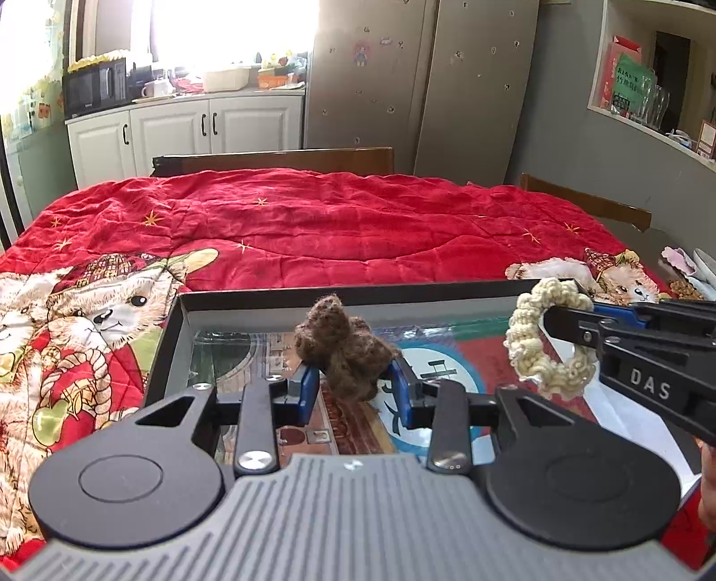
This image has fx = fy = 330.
Query: Is pixel (402, 303) farther from the camera than pixel (425, 155)? Format: JSON
Result: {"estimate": false}
Query: Is pixel (544, 118) farther from the camera than pixel (233, 305)? Format: JSON
Result: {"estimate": true}
Query: Is pixel (620, 183) farther from the camera than pixel (349, 125)? Format: JSON
Result: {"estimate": false}
Query: How far off is pixel (148, 118) from whoever took this picture, in centimeters? Format: JSON
Result: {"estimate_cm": 125.9}
